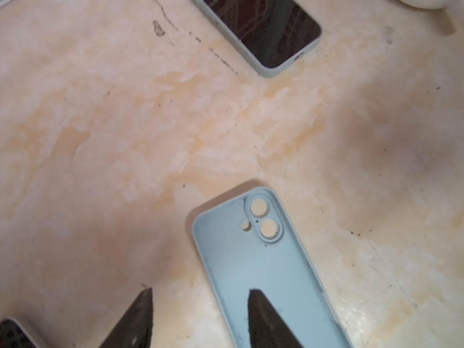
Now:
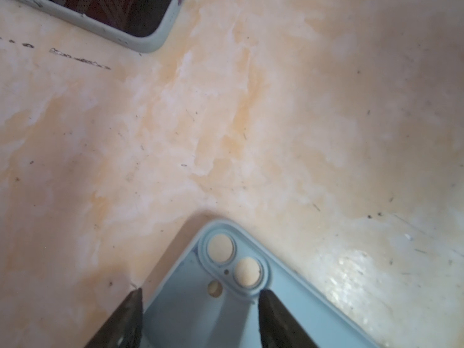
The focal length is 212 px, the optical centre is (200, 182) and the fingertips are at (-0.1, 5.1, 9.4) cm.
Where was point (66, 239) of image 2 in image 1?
[170, 149]
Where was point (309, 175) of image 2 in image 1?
[326, 190]
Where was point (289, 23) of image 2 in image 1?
[355, 102]
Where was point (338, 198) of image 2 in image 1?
[338, 212]
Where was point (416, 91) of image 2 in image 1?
[416, 179]
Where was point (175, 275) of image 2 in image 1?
[227, 206]
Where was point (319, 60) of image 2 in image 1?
[363, 131]
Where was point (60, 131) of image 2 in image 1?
[194, 93]
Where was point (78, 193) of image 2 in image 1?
[189, 129]
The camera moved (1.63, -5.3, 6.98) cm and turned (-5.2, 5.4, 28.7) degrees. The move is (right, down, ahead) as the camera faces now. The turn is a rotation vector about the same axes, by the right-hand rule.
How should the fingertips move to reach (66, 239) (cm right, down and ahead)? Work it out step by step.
In image 1: (170, 149)
Lens distortion: small, but non-square pixels can throw off triangulation
Depth ≈ 11.9 cm
Right of the camera ≈ -7.6 cm
Down from the camera ≈ 3.0 cm
From the fingertips = (right, down, depth) - fingertips = (-7.6, 3.0, 11.9) - (-0.1, 5.1, 9.4) = (-7.5, -2.1, 2.5) cm
Would closing now pinch that exact spot? no
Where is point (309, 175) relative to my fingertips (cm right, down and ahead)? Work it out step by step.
In image 1: (326, 190)
Lens distortion: small
Corrected for the turn = (326, 190) rotated by (5.2, -5.4, -28.7) degrees = (287, 117)
Parallax in y = 117 - 175 = -58 px
Pixels from centre = 117 - 182 = -65 px
Depth = (focal length · move down - pixels from centre · move ahead) / parallax = (212 · (-5.3) - (-65) · 6.98) / (-58) = (-1123.6 - (-453.7)) / (-58) = -669.9 / (-58) = 11.5 cm
Right of the camera = (x - centre x) · depth / focal length = (309 - 200) · 11.5 / 212 = 5.9 cm
Down from the camera = (y - centre y) · depth / focal length = (175 - 182) · 11.5 / 212 = -0.4 cm
From the fingertips = (right, down, depth) - fingertips = (5.9, -0.4, 11.5) - (-0.1, 5.1, 9.4) = (6.0, -5.5, 2.1) cm
Would closing now pinch that exact spot? no
